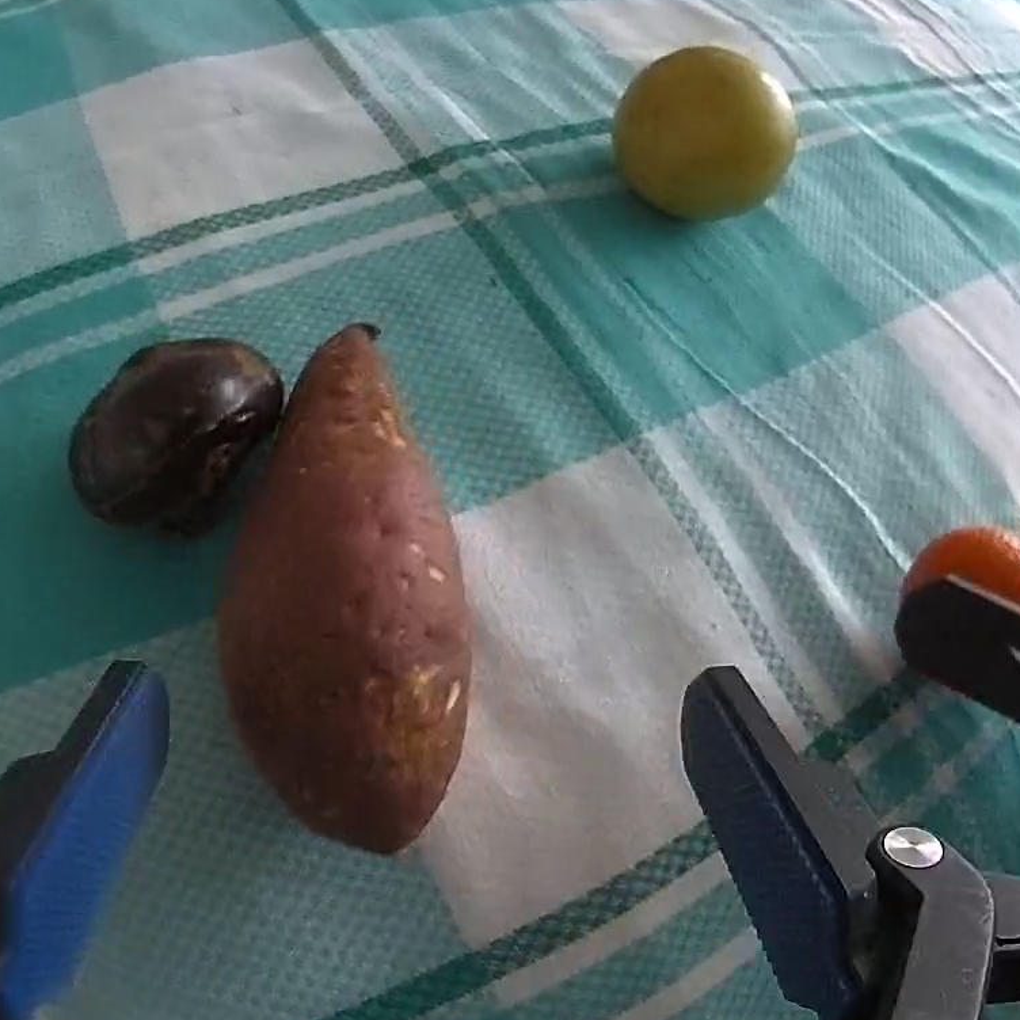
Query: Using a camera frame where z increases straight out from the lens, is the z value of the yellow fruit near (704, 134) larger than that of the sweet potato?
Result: Yes.
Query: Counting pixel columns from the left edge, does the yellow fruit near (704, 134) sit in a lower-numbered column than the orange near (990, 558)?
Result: Yes.
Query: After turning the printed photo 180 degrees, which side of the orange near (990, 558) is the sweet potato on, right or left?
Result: Right.
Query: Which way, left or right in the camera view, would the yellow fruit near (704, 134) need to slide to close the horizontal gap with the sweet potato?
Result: Left.
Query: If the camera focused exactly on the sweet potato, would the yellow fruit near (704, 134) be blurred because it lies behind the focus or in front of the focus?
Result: Behind the focus.
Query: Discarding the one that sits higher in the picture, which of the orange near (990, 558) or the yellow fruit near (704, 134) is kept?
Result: The orange.
